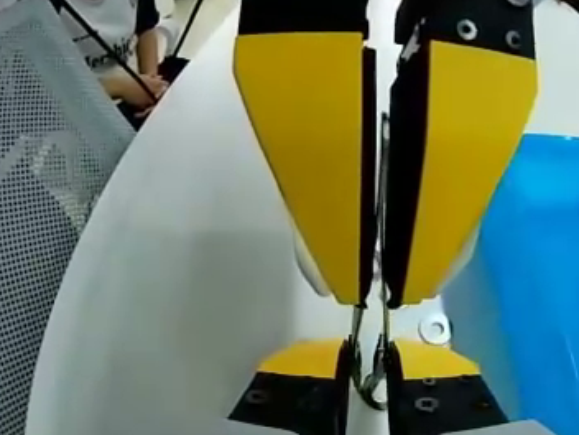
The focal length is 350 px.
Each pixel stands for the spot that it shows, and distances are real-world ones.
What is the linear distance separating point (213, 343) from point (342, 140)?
133 mm

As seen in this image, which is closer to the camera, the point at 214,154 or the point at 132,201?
the point at 132,201

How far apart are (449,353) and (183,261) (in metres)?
0.145

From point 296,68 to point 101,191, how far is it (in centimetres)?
26.4

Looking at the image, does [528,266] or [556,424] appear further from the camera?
[528,266]

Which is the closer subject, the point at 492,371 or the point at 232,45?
the point at 492,371

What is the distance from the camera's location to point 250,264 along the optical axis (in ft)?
0.597

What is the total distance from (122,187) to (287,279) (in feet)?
0.470

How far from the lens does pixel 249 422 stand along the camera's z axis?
0.067 metres

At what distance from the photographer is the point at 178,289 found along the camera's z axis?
17.6 centimetres

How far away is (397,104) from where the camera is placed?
59mm

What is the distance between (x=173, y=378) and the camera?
0.145 m

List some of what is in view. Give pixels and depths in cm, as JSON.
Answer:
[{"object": "container", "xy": [553, 210], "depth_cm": 17.2}]

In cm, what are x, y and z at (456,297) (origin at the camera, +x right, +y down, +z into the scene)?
(8.0, 4.1, 15.3)

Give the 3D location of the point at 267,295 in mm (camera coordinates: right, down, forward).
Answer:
(-12, 38, 169)

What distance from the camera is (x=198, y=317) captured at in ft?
0.540

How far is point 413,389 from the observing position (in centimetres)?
7.5

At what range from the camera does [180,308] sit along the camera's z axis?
168mm
